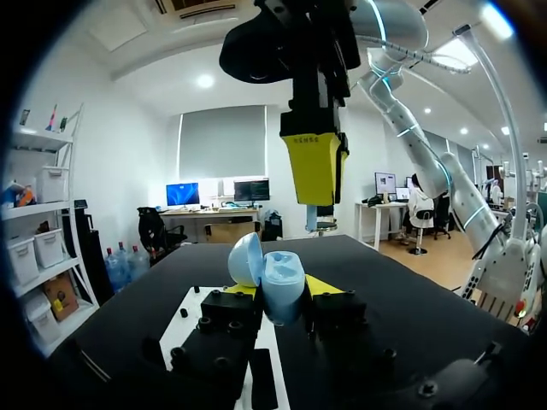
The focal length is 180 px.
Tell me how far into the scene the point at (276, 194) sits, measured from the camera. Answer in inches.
115.7
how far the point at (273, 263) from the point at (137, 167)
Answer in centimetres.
283.8
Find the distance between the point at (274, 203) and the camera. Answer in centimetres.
294.5
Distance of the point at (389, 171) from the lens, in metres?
2.968
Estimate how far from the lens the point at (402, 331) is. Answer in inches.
6.3
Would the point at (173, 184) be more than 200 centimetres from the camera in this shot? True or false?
true
